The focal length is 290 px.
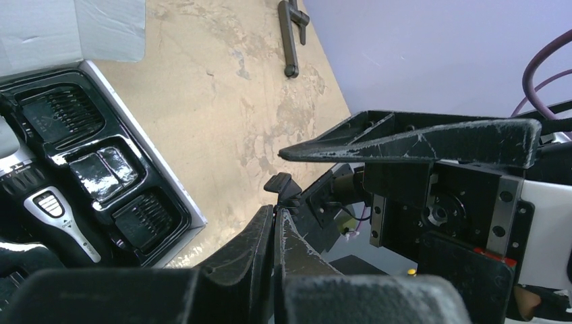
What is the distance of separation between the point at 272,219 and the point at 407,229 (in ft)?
0.439

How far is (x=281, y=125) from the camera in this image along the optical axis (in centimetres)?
57.1

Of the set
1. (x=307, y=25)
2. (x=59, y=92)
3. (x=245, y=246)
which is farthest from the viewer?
(x=307, y=25)

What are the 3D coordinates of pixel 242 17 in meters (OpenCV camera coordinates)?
(-0.095, -0.287, 0.565)

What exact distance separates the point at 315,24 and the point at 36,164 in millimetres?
753

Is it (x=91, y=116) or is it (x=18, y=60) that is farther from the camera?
(x=91, y=116)

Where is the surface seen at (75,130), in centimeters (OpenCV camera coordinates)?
(-19.5, -3.1, 25.9)

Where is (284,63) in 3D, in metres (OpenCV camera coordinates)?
(-0.012, -0.222, 0.636)

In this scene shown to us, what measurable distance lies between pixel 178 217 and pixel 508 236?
28.6 cm

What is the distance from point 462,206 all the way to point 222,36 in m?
0.475

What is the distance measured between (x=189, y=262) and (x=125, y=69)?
256 millimetres

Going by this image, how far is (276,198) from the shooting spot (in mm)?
508

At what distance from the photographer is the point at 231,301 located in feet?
0.145

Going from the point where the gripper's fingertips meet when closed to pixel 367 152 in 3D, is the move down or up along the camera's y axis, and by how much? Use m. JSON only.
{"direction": "up", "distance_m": 0.031}

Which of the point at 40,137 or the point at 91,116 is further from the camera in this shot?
the point at 91,116

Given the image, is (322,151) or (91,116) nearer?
(322,151)

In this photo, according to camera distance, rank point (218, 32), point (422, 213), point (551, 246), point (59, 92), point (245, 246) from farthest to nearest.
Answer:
point (218, 32)
point (59, 92)
point (422, 213)
point (551, 246)
point (245, 246)

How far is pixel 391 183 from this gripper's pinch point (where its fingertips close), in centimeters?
9.4

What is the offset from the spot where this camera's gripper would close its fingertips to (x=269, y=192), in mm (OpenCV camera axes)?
(-28, 24, 349)

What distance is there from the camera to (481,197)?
0.169 m

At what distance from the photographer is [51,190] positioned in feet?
0.775

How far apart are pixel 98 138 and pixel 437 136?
0.934 ft

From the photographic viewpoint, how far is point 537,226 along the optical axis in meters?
0.151

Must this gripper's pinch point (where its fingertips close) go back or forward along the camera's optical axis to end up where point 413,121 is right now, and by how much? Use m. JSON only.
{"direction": "forward", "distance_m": 0.031}

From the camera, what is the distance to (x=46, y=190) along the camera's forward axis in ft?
0.770

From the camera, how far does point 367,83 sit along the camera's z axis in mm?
799

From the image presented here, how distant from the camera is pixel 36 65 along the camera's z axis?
237 mm
